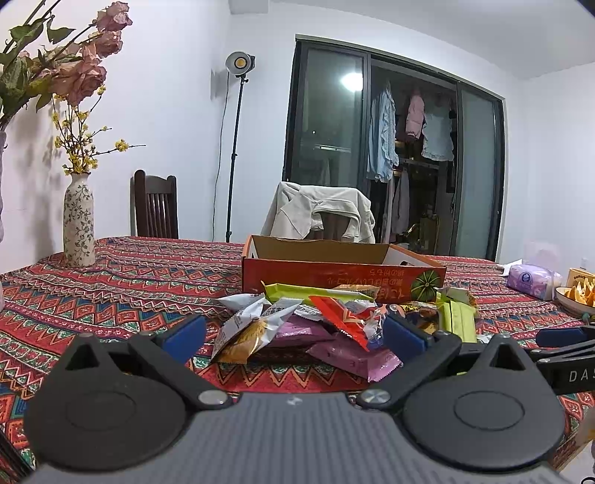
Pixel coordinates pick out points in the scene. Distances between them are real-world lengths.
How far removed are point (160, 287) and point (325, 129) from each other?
2.138m

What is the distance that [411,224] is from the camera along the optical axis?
3900 millimetres

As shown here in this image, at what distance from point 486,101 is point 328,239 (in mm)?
2568

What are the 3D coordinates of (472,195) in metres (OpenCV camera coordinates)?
(1.801, -0.535, 2.383)

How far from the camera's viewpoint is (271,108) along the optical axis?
1958 millimetres

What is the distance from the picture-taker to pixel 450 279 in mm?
618

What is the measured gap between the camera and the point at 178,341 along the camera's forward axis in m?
0.102

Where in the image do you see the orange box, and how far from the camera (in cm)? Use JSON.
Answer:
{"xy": [335, 277], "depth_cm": 38.9}

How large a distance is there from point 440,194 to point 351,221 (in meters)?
3.198

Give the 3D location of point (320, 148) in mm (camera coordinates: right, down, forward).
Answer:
(213, -835, 2240)

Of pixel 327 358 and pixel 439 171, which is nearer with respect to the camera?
pixel 327 358

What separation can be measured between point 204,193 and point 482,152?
270.5 cm

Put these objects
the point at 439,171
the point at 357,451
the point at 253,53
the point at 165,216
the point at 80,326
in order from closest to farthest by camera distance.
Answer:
the point at 357,451, the point at 80,326, the point at 165,216, the point at 253,53, the point at 439,171

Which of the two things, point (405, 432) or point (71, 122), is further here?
point (71, 122)

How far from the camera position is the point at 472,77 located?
6.722 ft

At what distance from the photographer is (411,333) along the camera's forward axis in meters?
0.107

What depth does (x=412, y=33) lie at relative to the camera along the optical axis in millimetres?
1925

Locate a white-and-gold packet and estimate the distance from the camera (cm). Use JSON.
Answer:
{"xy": [247, 330], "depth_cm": 23.3}

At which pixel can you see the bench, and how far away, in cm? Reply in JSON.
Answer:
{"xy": [123, 283], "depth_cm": 40.5}

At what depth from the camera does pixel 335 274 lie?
0.387 metres

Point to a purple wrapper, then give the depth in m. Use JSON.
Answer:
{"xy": [353, 356], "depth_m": 0.237}
